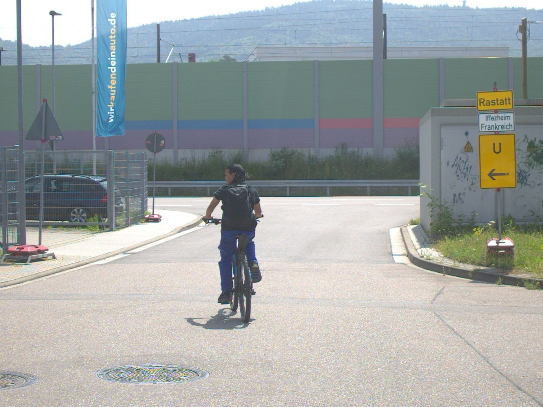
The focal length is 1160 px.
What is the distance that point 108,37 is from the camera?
4261 centimetres

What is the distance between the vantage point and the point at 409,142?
60208 mm

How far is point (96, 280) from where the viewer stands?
1738 cm

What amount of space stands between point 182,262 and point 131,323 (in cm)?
901

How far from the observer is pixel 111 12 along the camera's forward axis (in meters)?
42.6

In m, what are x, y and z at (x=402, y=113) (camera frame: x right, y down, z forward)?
(6.77, -4.63, 60.22)

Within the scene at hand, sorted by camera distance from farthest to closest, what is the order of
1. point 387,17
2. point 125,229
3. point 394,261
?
point 387,17
point 125,229
point 394,261

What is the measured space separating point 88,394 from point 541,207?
18.8 m

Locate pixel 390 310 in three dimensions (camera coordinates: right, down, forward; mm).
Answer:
(1367, 1216, 13347)

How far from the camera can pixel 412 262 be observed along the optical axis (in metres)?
21.3

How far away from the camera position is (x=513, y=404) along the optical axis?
313 inches

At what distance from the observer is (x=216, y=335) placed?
10863mm

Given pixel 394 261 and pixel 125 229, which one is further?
pixel 125 229

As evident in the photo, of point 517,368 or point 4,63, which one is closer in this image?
point 517,368

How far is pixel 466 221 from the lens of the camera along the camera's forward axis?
25.5 meters

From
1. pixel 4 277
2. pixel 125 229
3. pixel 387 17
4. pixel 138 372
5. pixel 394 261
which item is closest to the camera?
pixel 138 372

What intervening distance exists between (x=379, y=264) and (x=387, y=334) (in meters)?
9.00

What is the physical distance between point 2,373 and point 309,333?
3412mm

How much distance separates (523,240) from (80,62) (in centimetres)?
4488

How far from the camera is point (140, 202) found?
107ft

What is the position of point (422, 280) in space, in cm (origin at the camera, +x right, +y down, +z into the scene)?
(225, 115, 1745)

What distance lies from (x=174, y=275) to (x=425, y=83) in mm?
43758
